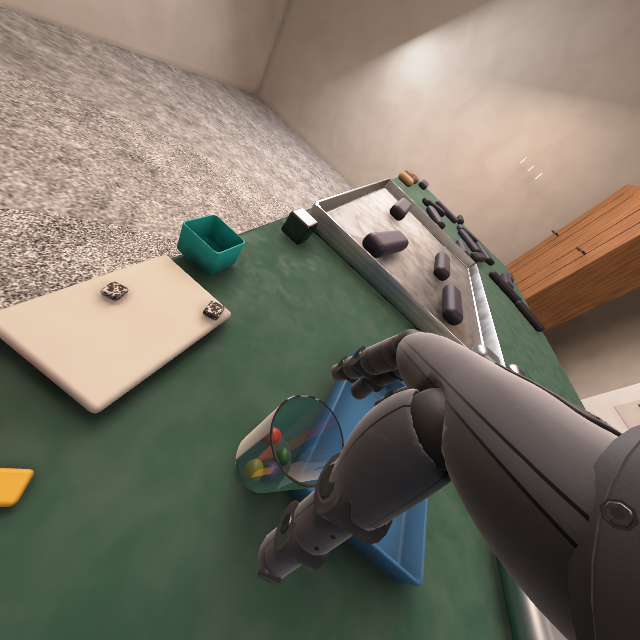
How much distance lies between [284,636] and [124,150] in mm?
2325

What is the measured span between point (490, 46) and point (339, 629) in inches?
186.15

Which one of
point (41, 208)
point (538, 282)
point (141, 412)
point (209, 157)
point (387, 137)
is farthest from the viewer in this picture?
point (387, 137)

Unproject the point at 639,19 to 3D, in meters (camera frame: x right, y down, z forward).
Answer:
(3.099, -2.915, 2.431)

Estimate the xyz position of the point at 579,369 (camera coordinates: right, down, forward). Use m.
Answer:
(2.895, 0.552, 2.797)

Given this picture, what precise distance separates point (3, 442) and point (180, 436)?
0.107 metres

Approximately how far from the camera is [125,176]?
1.507 metres

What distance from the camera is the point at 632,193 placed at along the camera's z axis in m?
2.532

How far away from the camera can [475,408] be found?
6.4cm

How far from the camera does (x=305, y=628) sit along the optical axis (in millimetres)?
202

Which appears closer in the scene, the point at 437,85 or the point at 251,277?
the point at 251,277

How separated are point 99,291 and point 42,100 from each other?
2.269 metres

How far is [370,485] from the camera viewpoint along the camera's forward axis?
0.081m

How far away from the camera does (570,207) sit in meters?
3.271

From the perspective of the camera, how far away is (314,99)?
12.402ft

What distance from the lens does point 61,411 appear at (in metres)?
0.193

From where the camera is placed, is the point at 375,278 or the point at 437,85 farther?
the point at 437,85

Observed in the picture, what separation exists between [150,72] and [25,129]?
5.937 ft

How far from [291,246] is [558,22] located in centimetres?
443.7

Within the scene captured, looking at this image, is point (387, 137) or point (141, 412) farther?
point (387, 137)

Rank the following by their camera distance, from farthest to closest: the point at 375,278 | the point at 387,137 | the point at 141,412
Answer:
the point at 387,137 > the point at 375,278 > the point at 141,412

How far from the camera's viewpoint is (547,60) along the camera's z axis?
108.82 inches

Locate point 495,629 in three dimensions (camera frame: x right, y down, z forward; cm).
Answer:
(20.5, 36.2, 29.3)
